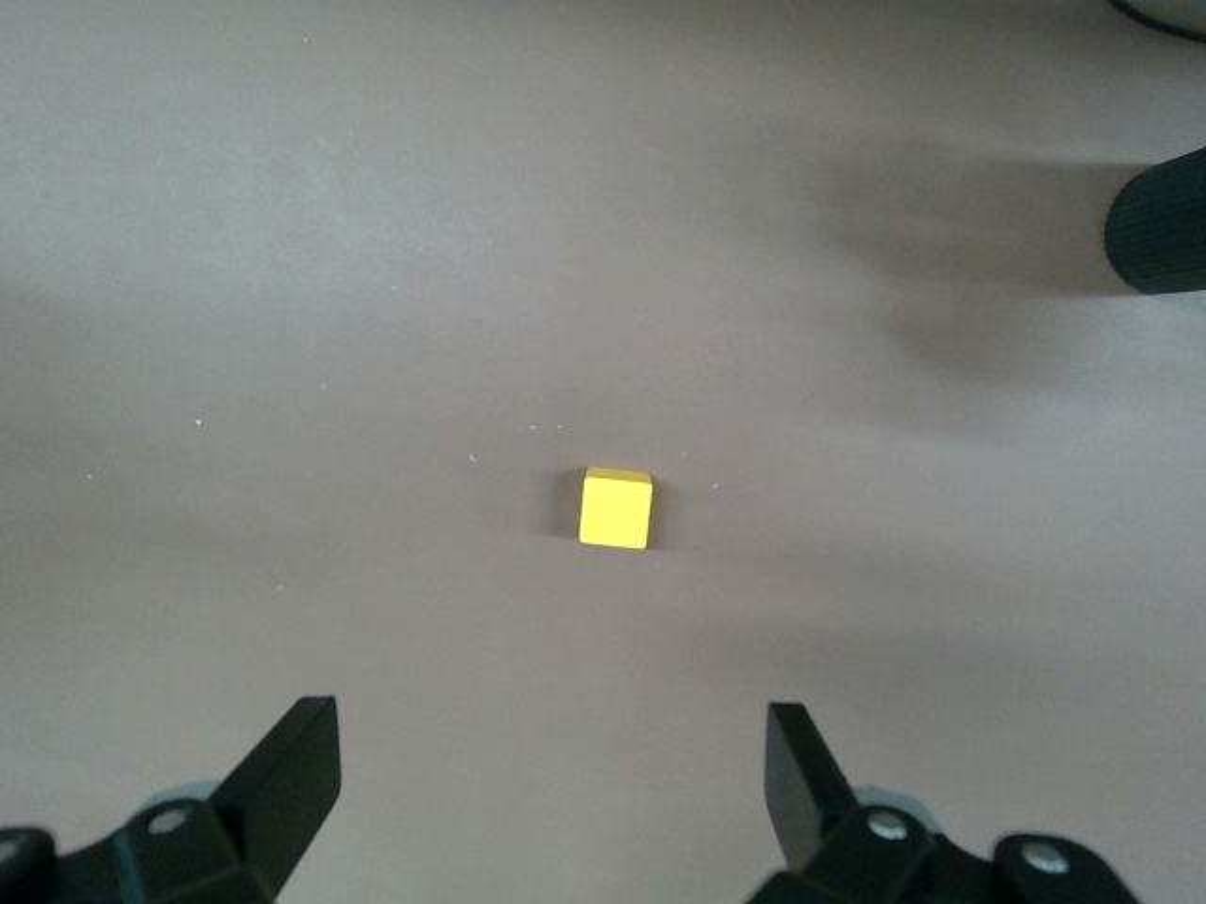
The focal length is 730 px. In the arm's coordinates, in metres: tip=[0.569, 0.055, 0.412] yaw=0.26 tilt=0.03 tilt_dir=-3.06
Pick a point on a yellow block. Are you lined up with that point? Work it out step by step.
Yellow block: at (615, 511)
Where the gripper would land: (600, 480)
Offset right in the image ~ 0.010 m
Offset up in the image ~ -0.023 m
Image right, in the arm's axes = (cos(yaw), sin(yaw)) = (cos(0.26), sin(0.26)) = (0.966, 0.257)
Image up, in the arm's axes = (-sin(yaw), cos(yaw)) = (-0.257, 0.966)
Move = offset right * image right + offset up * image up = 0.010 * (0.966, 0.257) + (-0.023) * (-0.257, 0.966) = (0.016, -0.020) m
Goal = tip + move = (0.569, 0.055) + (0.016, -0.020) = (0.585, 0.035) m
Length of the move = sqrt(0.016**2 + (-0.020)**2) = 0.026 m
Lined up (within 0.02 m)? 0.026 >= 0.02, so no
